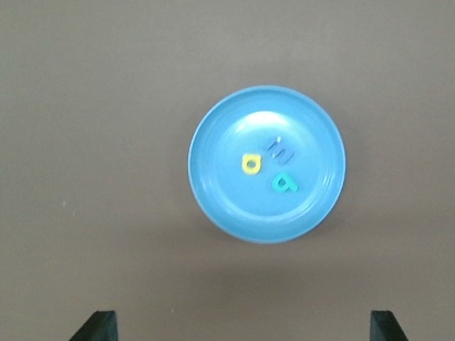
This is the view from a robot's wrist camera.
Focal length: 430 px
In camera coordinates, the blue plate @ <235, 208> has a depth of fifty-five centimetres.
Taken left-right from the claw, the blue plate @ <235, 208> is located four centimetres left.
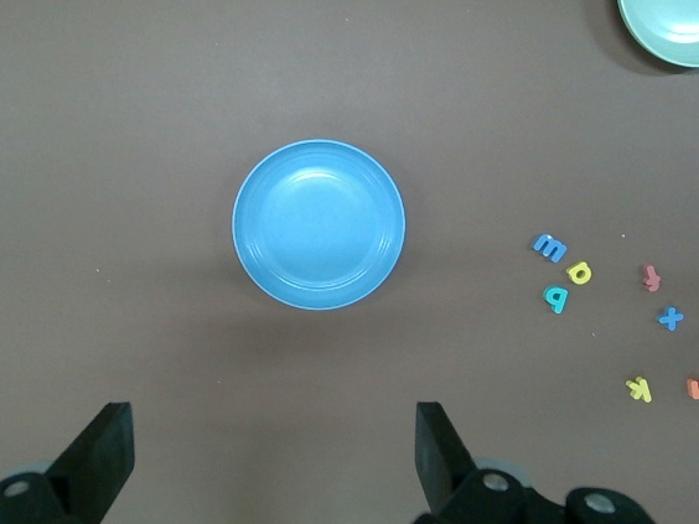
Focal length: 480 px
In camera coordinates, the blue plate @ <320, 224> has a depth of fifty-six centimetres.
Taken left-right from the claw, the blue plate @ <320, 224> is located three centimetres right.
